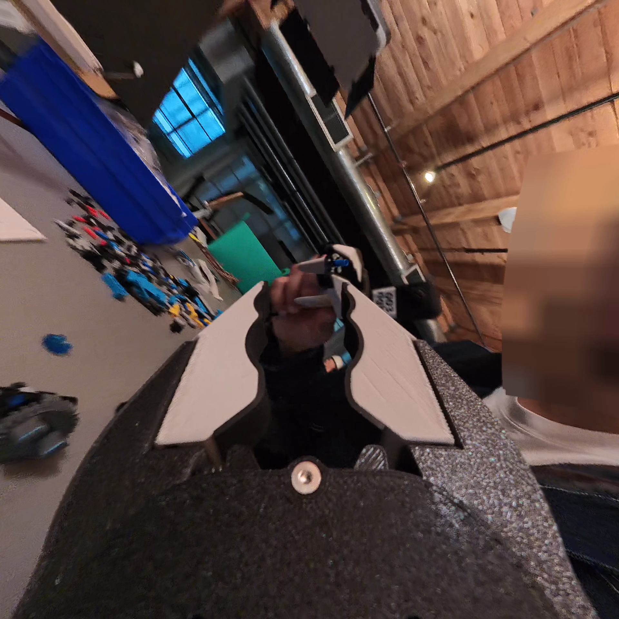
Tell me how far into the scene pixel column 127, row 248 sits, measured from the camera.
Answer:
In camera coordinates, pixel column 127, row 248 has a depth of 41.1cm.
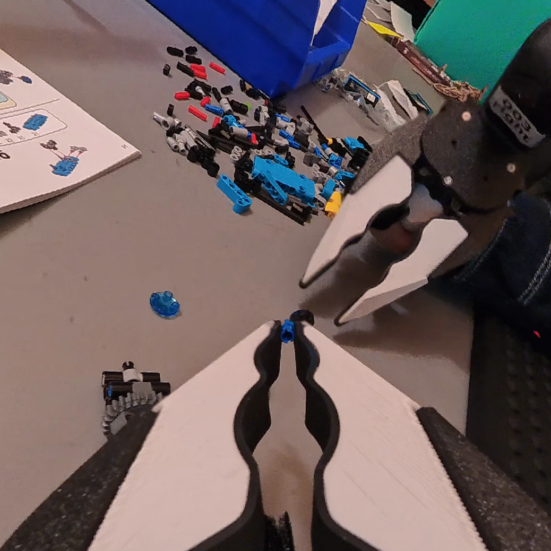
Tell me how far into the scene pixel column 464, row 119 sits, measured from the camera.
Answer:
In camera coordinates, pixel column 464, row 119 has a depth of 29.6cm.
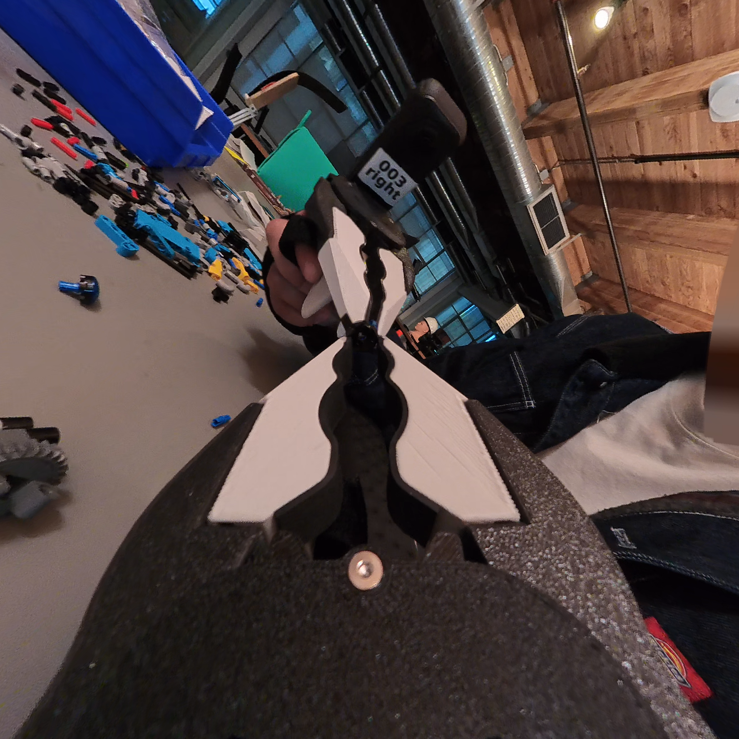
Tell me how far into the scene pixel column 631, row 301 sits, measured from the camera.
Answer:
In camera coordinates, pixel column 631, row 301 has a depth of 395.3cm.
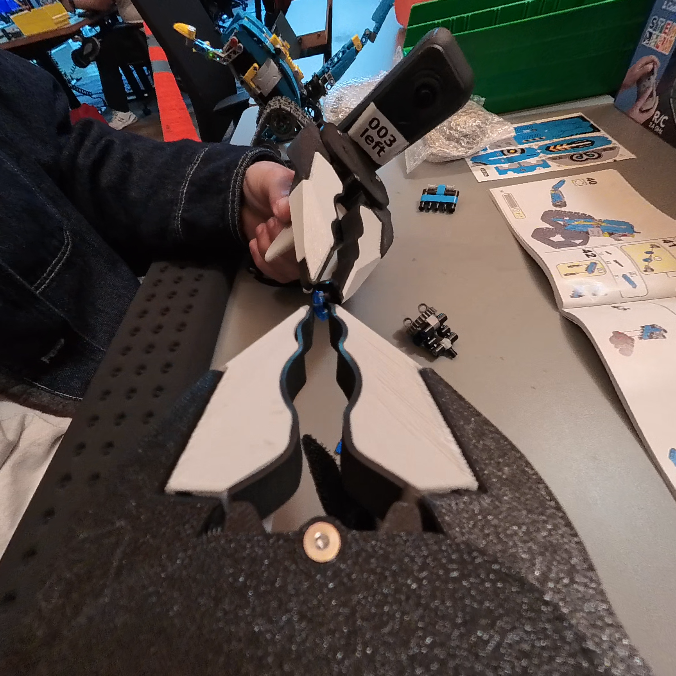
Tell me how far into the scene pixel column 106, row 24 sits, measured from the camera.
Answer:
In camera coordinates, pixel column 106, row 24 has a depth of 246.8cm.
